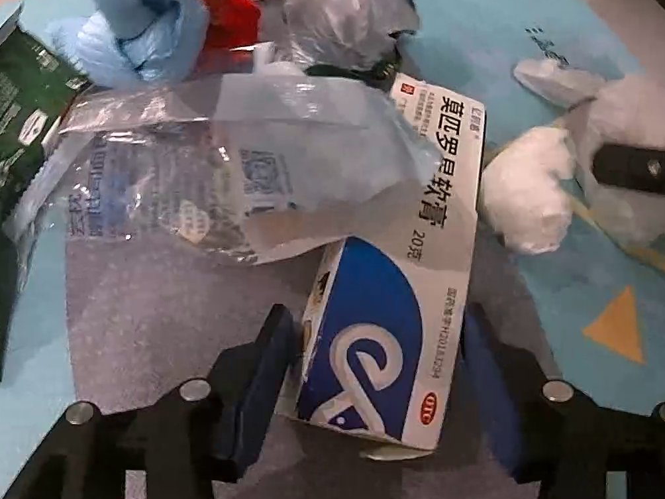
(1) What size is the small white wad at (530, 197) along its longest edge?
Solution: Roughly 46 mm at its longest.
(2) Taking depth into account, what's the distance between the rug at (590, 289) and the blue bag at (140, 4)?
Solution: 202 mm
